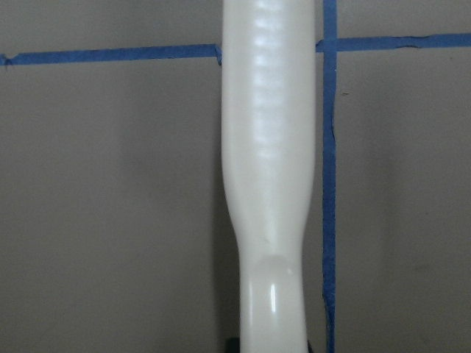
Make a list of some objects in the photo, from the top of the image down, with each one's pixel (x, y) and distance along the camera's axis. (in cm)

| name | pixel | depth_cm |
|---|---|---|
| blue tape | [441, 37] | 25.5 |
| blue tape | [330, 42] | 26.3 |
| blue tape | [204, 50] | 27.2 |

